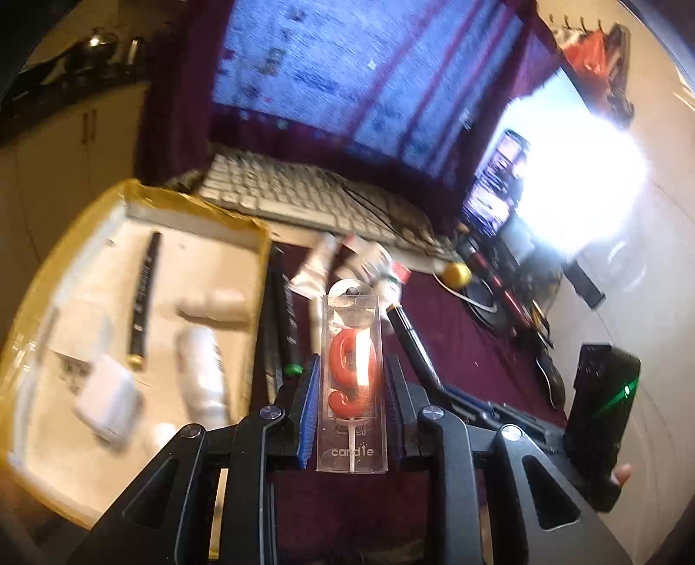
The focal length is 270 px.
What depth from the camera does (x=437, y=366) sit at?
290 mm

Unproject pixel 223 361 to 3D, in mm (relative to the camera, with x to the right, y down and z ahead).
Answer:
(-98, 52, 190)

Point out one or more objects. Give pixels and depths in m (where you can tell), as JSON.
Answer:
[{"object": "white case", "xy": [109, 404]}, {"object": "keyboard", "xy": [304, 191], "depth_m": 0.354}, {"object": "yellow-edged box", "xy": [261, 244]}, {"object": "white bottle", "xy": [204, 374], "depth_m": 0.147}, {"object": "black pen", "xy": [143, 300], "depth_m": 0.171}, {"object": "clear candle pack", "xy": [353, 383]}]

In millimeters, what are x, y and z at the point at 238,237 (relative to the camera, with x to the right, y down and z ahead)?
(-119, -63, 268)

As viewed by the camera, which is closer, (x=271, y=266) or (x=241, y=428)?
(x=241, y=428)

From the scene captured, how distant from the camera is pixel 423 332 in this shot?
0.32 metres

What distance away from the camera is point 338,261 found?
0.33 meters

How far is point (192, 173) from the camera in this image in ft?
0.88

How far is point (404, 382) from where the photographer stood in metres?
0.10

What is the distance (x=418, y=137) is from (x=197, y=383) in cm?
41.4

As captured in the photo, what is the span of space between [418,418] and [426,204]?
43.7cm

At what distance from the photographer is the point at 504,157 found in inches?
11.46

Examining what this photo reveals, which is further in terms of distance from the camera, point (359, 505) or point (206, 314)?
point (206, 314)

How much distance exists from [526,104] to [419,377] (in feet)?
1.28

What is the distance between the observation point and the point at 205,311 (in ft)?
0.66

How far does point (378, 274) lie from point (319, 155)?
0.21m

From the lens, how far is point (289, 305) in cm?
24.2
